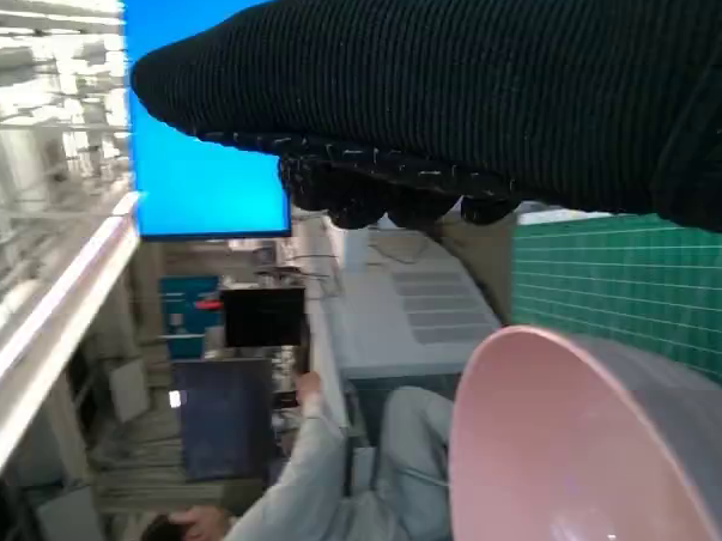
**What's the distance from my viewpoint to point column 562, row 462?**
24.4 cm

**What's the distance from my viewpoint to point column 616, row 516?**
23.0 cm

**What's the distance from my viewpoint to point column 161, row 30?**
67.1 cm

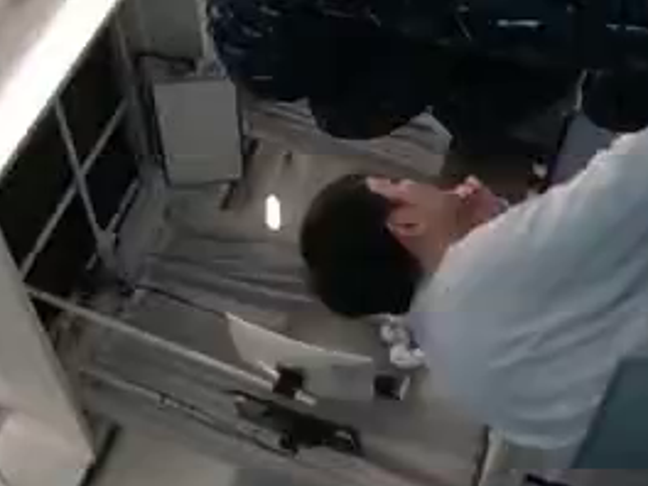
**What's the distance from my viewpoint to point column 447, row 207?**
122.7 cm

**What's the distance from my viewpoint to point column 580, row 214?**
105.8 cm

**What's the distance from my viewpoint to point column 605, row 251?**
106.9 cm

